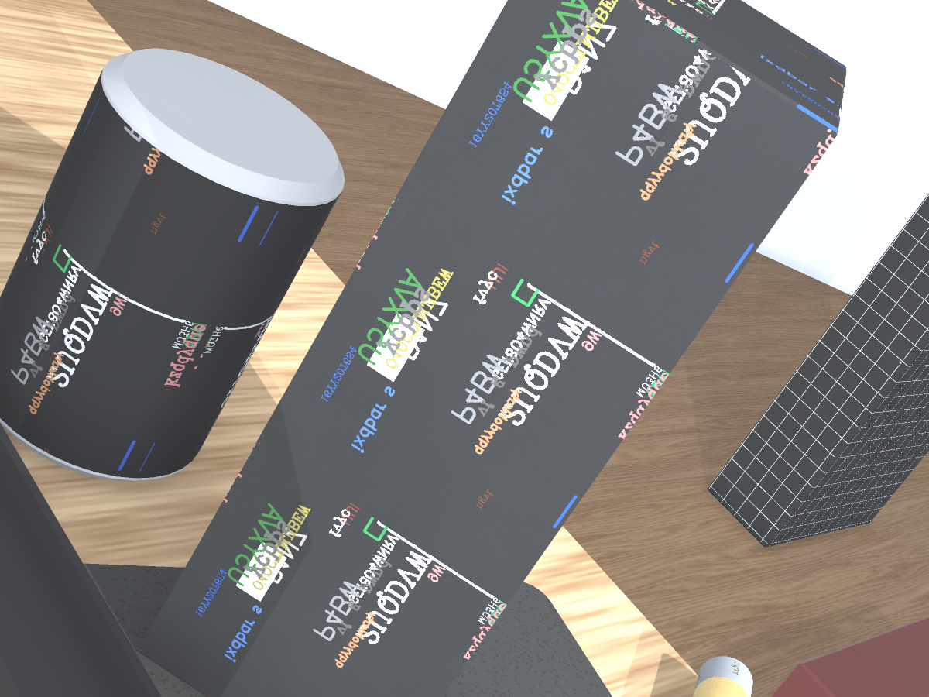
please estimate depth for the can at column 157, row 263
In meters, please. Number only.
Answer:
0.408
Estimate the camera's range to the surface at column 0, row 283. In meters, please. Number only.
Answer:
0.505
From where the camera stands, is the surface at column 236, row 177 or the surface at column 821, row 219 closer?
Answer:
surface at column 236, row 177
